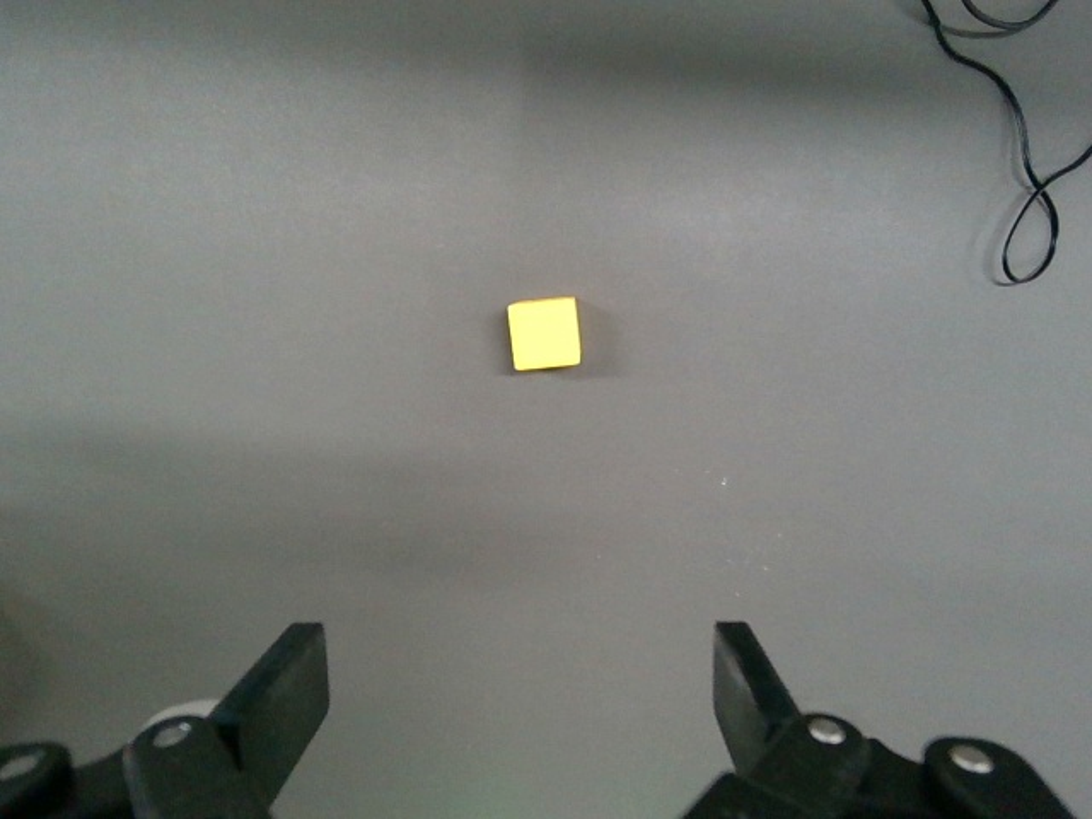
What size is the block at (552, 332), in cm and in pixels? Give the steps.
Physical span ≈ 5.3 cm
Endpoints: (510, 337), (579, 330)
Span in pixels = √((579 - 510)² + (337 - 330)²) = 69 px
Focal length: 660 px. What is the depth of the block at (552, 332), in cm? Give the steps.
Distance = focal length × physical span / span in pixels = 660 × 5.3 / 69 = 50.7 cm
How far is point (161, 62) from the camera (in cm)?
52.7
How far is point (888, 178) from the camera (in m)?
0.513
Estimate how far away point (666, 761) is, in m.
0.617
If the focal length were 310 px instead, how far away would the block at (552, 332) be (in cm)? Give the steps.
Distance = focal length × physical span / span in pixels = 310 × 5.3 / 69 = 23.8 cm
